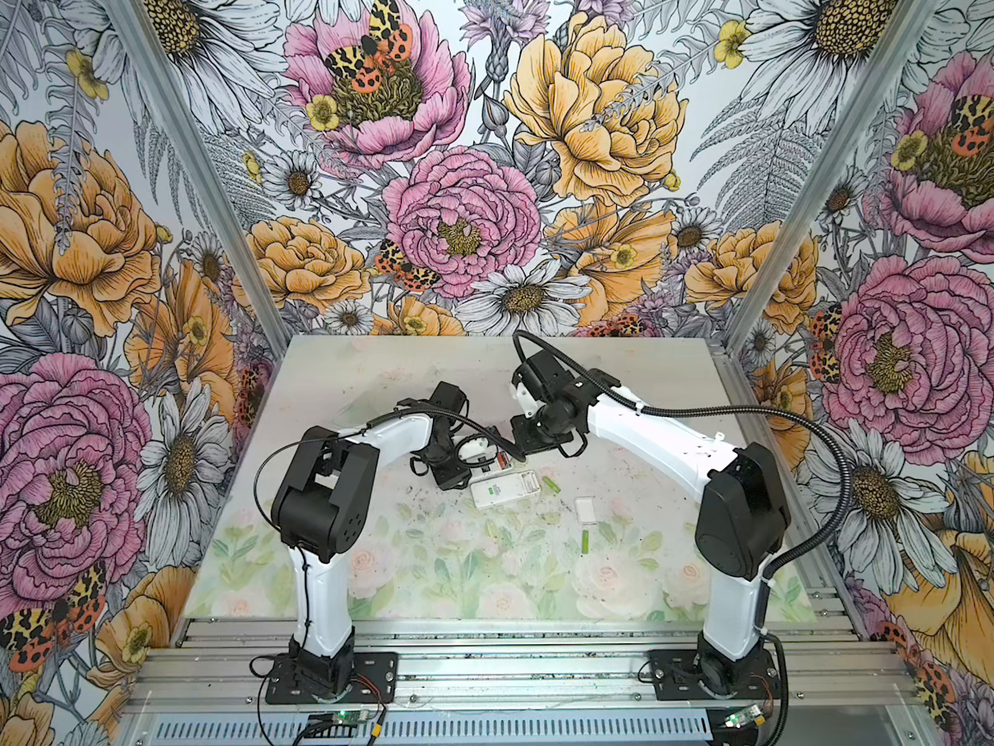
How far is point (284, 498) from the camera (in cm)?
54.1
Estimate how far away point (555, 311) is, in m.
1.202
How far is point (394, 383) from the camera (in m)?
1.151
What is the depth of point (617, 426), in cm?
59.9
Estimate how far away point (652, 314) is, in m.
1.220
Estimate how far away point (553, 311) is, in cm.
120.3
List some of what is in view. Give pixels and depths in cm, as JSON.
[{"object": "white battery cover", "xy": [585, 511], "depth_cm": 94.2}]
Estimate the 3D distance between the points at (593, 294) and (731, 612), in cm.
76.4
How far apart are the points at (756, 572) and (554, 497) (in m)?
0.464
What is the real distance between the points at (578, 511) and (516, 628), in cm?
24.4
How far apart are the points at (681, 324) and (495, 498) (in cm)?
69.8
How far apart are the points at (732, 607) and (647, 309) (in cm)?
78.3
